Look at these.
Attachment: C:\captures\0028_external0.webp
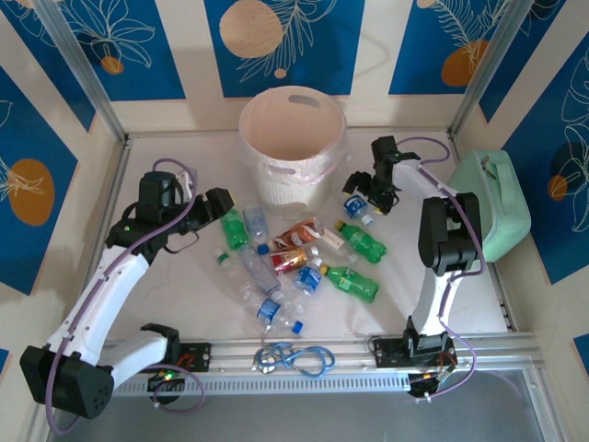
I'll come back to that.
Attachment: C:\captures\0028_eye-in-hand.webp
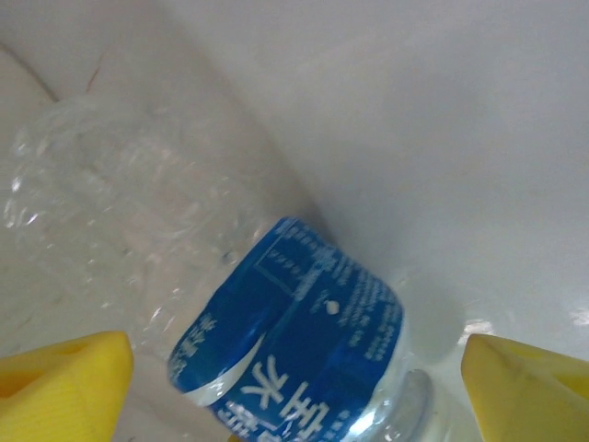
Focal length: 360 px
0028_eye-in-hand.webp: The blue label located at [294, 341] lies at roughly 8cm from the camera.
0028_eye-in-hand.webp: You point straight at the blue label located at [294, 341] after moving 0cm to the left and 1cm up.
